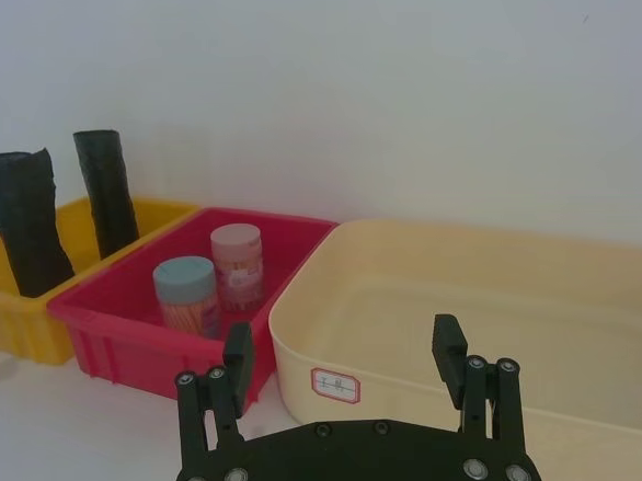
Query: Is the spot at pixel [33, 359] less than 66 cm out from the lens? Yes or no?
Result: Yes
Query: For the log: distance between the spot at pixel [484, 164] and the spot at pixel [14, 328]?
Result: 45.4 cm
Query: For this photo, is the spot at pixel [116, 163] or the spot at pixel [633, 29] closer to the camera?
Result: the spot at pixel [633, 29]
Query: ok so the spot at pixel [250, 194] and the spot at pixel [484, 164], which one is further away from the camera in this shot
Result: The farther one is the spot at pixel [250, 194].
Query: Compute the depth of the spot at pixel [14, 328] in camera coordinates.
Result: That's 36.2 cm.
